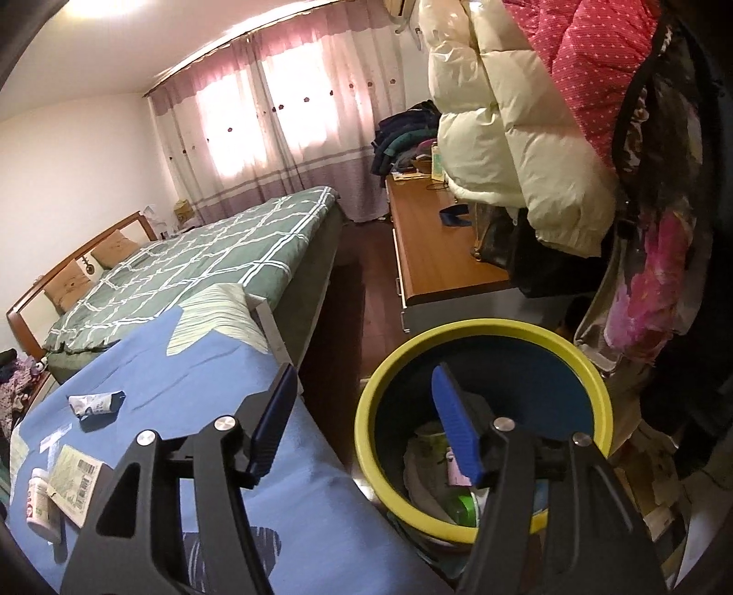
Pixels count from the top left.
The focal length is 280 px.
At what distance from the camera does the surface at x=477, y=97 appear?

about 232 mm

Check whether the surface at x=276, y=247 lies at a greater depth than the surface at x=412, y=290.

yes

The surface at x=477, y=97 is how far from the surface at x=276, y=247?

about 976 mm

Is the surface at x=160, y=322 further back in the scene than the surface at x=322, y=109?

no

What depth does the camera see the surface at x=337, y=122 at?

about 2379 mm

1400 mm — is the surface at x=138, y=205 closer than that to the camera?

no

